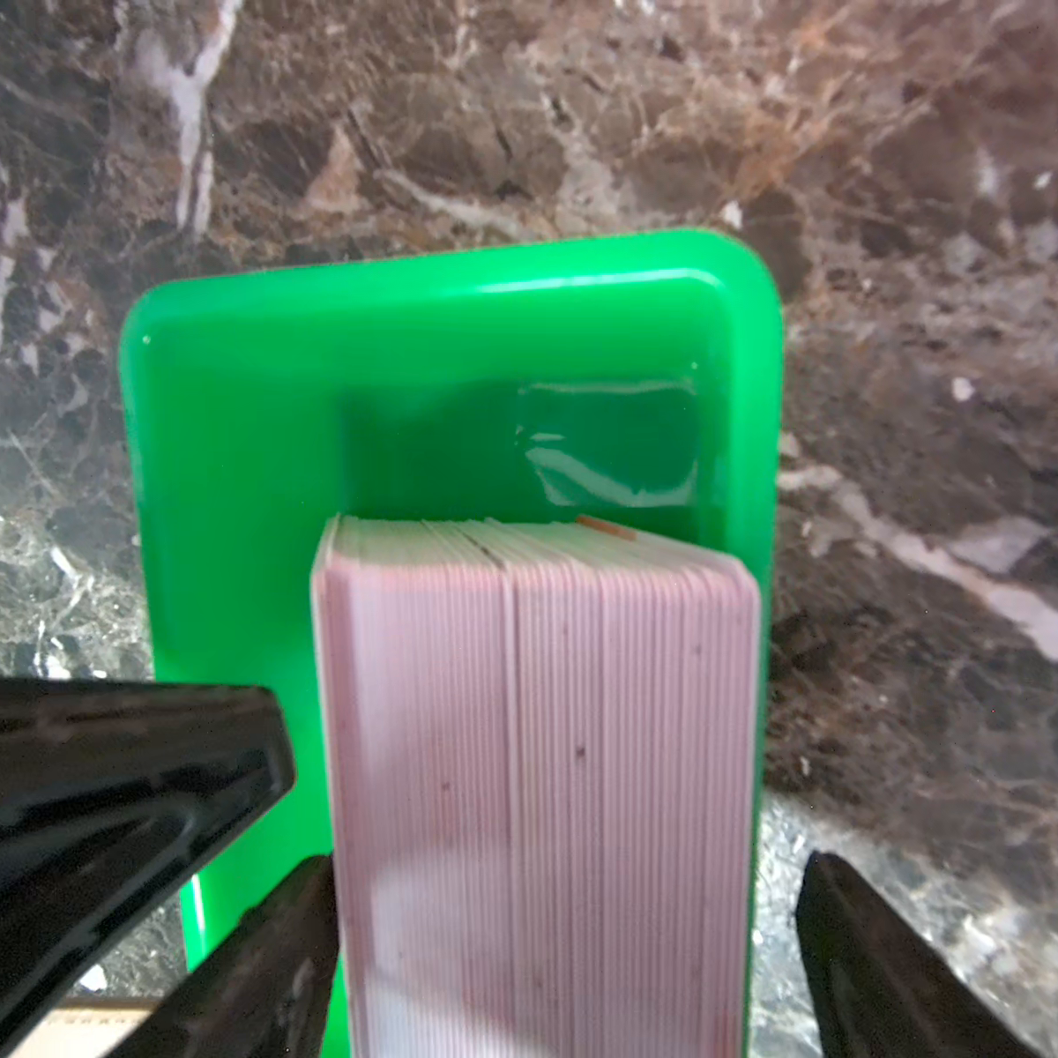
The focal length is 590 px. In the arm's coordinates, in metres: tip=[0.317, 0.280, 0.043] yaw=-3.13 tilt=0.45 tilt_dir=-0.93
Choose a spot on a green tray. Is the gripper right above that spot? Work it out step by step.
Green tray: pixel (559, 380)
Going straight down, the gripper lands at: (569, 883)
Gap right in the picture ≈ -0.009 m
Gap up in the picture ≈ 0.077 m
Picture right, in the arm's axes = (cos(yaw), sin(yaw)) = (cos(-3.13), sin(-3.13)) = (-1.000, -0.012)
Picture up, in the arm's axes = (-sin(yaw), cos(yaw)) = (0.012, -1.000)
Move = gap right × picture right + gap up × picture up = -0.009 × (-1.000, -0.012) + 0.077 × (0.012, -1.000) = (0.010, -0.077) m
New position = tip + move = (0.317, 0.280) + (0.010, -0.077) = (0.327, 0.203) m
Length of the move = √(0.010² + (-0.077)²) = 0.078 m
Lined up (within 0.02 m)? 0.078 ≥ 0.02, so no
